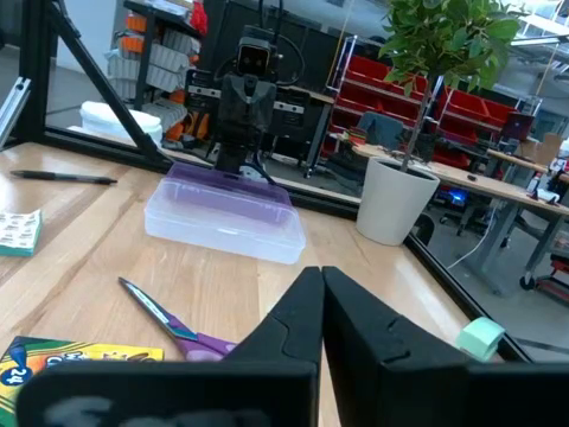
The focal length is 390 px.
When the surface at [525, 193] and the surface at [550, 269] are compared by camera distance, the farther is the surface at [550, 269].
When the surface at [55, 242] and the surface at [116, 316] are compared by camera distance, the farther is the surface at [55, 242].
When the surface at [423, 180] and the surface at [541, 242] are compared by camera distance, the farther is the surface at [541, 242].
The surface at [548, 297] is at a depth of 10 ft.
